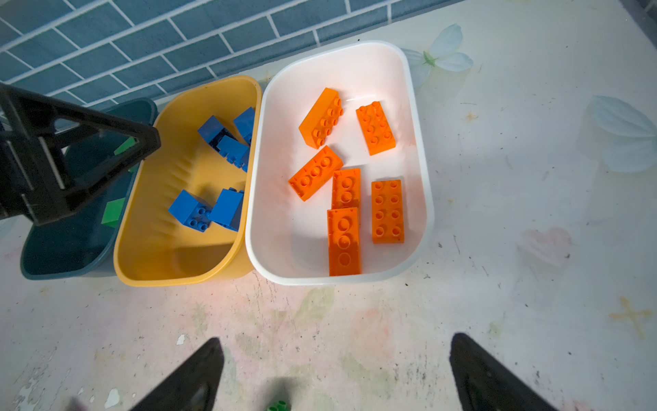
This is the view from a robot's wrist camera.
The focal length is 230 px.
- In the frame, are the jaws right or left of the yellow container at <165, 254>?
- Right
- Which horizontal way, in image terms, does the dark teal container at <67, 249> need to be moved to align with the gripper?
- Right
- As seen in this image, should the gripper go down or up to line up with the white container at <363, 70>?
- Up
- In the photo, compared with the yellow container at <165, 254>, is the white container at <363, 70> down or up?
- Up
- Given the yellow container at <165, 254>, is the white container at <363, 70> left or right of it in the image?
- Right
